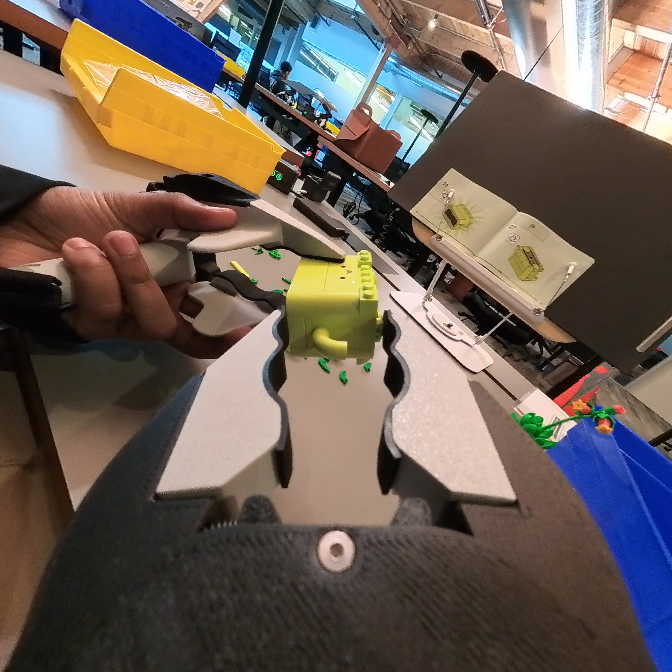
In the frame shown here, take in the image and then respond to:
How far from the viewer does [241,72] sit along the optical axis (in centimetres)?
373.9

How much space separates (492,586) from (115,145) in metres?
0.61

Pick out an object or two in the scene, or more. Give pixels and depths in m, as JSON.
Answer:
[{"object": "table", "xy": [71, 389], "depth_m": 0.178}]

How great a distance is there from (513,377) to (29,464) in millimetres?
708

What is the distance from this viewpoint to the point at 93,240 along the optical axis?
6.75 inches

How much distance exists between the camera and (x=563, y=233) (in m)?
0.47

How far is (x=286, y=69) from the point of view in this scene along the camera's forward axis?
4.49 metres

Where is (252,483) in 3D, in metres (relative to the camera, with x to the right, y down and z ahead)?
(-0.018, 0.032, 0.067)

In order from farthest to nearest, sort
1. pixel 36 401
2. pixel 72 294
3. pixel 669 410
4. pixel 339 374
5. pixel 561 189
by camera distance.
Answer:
pixel 669 410, pixel 561 189, pixel 339 374, pixel 36 401, pixel 72 294

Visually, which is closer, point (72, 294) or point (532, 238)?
point (72, 294)

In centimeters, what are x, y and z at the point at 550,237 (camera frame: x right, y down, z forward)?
(33.2, -15.2, 47.2)

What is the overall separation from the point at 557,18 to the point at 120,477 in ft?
16.98

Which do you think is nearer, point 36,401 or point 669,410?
point 36,401

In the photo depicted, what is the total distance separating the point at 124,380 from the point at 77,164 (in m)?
0.33

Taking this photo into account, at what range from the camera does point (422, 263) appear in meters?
2.31

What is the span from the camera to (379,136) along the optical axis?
227.5cm

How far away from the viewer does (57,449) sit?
153 millimetres

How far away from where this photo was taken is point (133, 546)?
0.05 meters
